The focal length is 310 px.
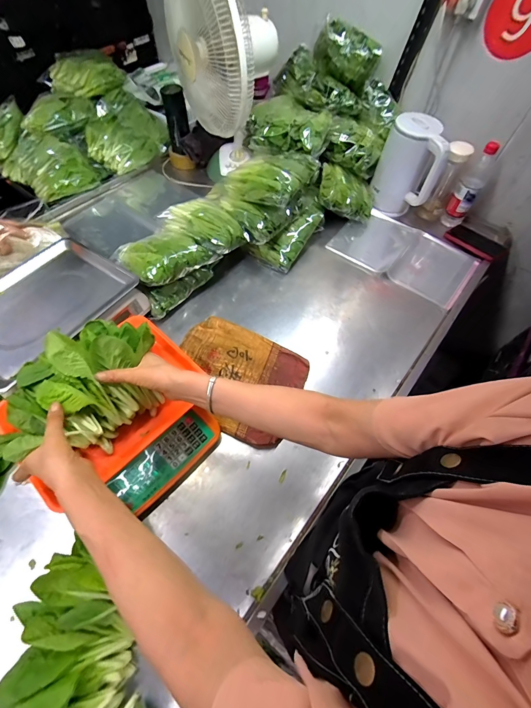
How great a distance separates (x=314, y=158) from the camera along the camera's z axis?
818mm

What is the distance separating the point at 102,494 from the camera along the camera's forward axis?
36.2cm

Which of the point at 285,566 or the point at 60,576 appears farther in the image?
the point at 285,566

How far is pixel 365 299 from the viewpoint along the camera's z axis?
830mm

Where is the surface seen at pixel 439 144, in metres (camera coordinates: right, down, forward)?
(0.436, -0.525, 0.782)

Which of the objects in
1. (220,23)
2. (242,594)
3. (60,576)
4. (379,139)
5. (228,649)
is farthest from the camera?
(379,139)

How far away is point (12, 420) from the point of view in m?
0.465

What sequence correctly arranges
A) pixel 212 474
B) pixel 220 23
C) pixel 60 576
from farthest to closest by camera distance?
pixel 220 23 → pixel 212 474 → pixel 60 576

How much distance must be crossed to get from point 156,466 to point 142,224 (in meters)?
0.721

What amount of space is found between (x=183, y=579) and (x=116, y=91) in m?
1.360

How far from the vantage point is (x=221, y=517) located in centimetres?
55.9

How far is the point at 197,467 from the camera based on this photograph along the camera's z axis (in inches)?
23.52

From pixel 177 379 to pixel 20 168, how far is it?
3.427 ft

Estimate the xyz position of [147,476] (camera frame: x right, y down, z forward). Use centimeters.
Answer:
(-20.3, 20.9, 53.4)

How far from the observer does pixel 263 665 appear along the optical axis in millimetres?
230

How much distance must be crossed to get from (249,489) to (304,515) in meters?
0.110

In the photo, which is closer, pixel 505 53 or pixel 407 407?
pixel 407 407

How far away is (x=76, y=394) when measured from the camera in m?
0.447

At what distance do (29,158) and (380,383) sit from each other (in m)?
1.175

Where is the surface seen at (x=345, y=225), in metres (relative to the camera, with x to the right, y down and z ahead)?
(0.250, -0.401, 0.975)

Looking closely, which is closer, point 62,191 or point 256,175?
point 256,175

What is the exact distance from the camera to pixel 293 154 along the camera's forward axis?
81.9cm

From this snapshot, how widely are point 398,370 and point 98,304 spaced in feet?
2.265
